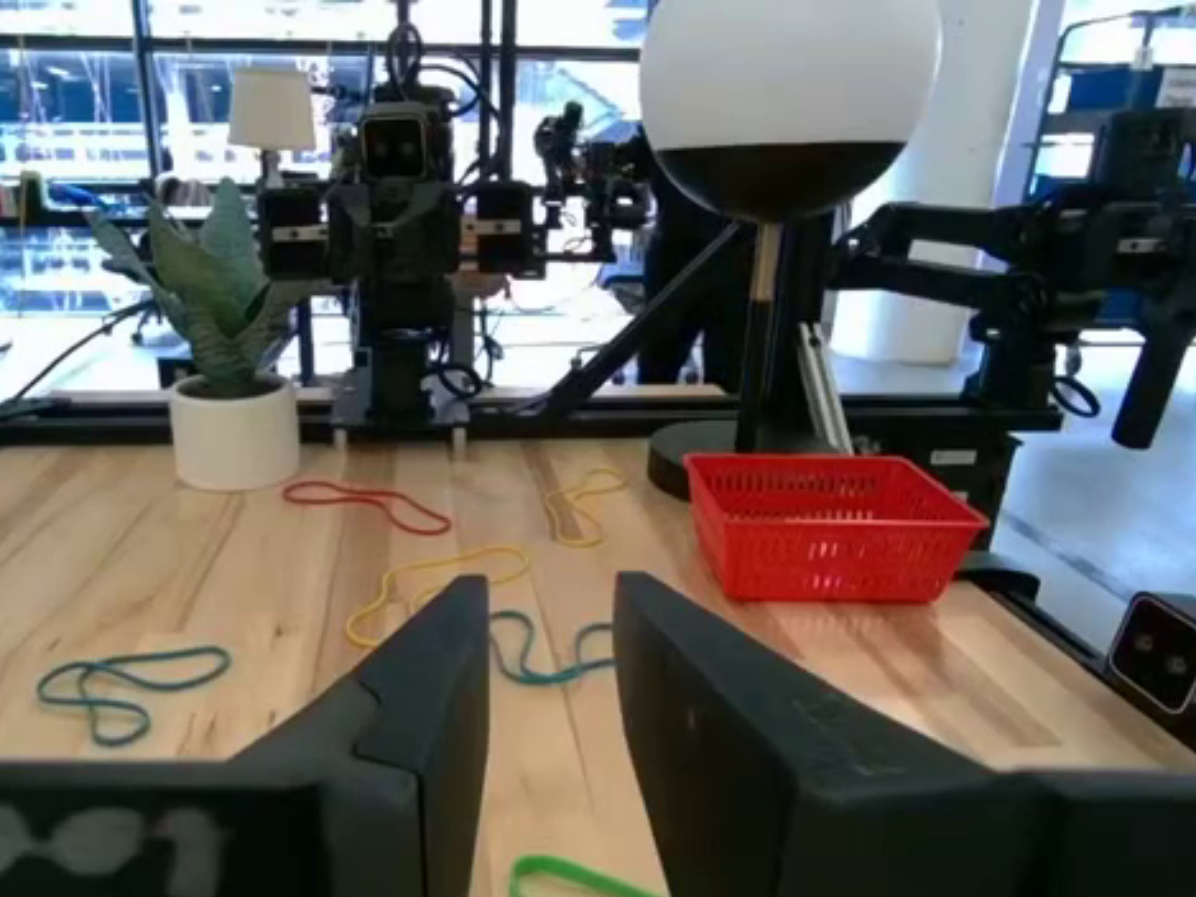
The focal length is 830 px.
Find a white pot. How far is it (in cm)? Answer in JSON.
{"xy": [238, 431], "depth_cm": 63.5}
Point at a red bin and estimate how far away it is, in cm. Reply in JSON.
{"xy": [822, 526], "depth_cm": 46.1}
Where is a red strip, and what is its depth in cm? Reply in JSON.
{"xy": [340, 495], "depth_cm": 64.3}
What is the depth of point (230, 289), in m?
0.62
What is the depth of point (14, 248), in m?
3.69
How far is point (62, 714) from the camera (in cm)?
38.5
